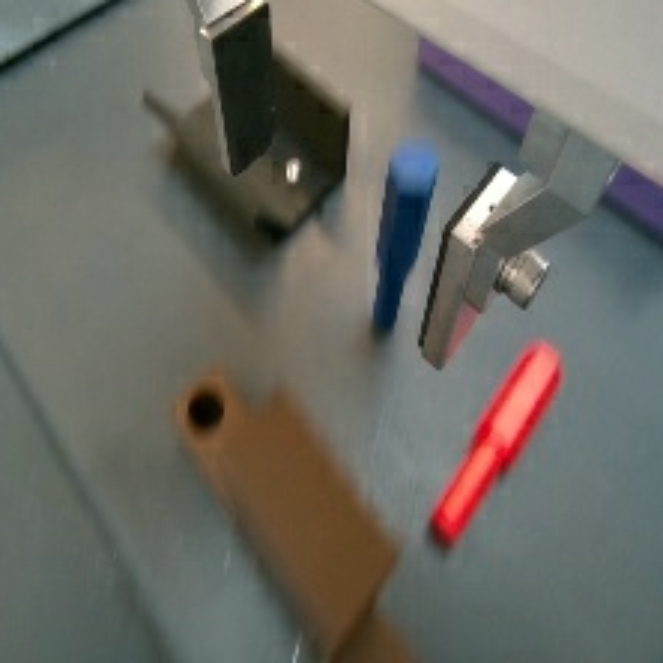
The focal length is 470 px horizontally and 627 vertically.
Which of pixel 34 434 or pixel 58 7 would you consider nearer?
pixel 34 434

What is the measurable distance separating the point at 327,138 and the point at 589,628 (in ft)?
0.86

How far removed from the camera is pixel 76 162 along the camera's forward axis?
1.127 feet

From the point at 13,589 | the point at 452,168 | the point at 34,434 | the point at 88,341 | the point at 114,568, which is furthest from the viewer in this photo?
the point at 452,168

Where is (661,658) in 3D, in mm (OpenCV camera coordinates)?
(158, 118, 230)

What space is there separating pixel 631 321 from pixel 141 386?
310mm

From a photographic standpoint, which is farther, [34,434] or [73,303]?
[73,303]

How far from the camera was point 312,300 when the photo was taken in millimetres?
302

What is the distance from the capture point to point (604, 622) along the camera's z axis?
0.770 feet

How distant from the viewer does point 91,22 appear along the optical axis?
1.353 feet

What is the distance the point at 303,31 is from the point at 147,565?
0.35 metres

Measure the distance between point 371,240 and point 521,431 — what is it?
134 millimetres

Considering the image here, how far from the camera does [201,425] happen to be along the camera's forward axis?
0.845 feet

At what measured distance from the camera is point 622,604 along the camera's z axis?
0.782 ft

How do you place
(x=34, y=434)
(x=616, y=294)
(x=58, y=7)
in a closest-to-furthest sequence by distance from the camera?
(x=34, y=434) < (x=616, y=294) < (x=58, y=7)

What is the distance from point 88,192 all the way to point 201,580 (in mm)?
227

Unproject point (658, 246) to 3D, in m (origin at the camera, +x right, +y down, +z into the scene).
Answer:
(0.228, -0.045, 0.333)

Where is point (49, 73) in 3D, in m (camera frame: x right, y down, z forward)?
(-0.241, -0.166, 0.383)

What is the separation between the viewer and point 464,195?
0.34 meters

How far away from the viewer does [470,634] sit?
0.752 feet

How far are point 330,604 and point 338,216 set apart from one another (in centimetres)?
22.8

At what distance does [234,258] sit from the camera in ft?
1.03

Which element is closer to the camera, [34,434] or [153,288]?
[34,434]
